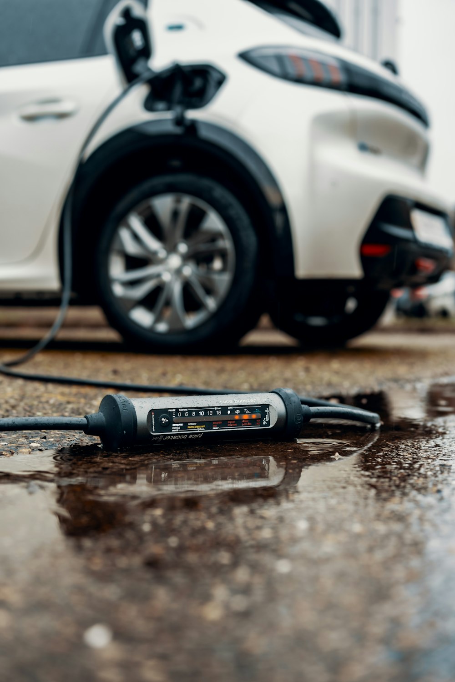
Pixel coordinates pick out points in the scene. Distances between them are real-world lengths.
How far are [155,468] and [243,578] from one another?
58 centimetres

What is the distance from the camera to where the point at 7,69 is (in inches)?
143

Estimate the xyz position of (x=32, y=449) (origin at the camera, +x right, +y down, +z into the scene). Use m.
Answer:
(-0.41, 0.23, 1.66)

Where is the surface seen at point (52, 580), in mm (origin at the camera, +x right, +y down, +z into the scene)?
(-209, 286, 934)

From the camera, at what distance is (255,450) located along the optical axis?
1.70 meters

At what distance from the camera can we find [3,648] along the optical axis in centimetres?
77

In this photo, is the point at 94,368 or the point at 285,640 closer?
the point at 285,640

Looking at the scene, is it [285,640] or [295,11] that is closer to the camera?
[285,640]

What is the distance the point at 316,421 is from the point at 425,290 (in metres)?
11.6

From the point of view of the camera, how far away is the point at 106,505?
1.24 m

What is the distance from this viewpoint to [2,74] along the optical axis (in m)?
3.63

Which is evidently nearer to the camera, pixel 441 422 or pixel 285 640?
pixel 285 640

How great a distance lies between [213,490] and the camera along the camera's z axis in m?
1.35

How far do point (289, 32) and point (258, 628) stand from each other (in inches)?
122

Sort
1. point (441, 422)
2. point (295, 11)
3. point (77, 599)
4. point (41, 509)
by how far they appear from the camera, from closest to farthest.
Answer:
1. point (77, 599)
2. point (41, 509)
3. point (441, 422)
4. point (295, 11)

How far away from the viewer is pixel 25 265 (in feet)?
11.8

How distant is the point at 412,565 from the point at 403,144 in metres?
2.93

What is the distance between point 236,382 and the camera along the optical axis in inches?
109

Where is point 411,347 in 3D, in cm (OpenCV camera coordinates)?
(124, 4, 525)

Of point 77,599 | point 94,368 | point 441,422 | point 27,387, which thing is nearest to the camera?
point 77,599

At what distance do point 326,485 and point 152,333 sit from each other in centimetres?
214

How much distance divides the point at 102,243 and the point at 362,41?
311 inches

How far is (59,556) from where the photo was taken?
1012mm
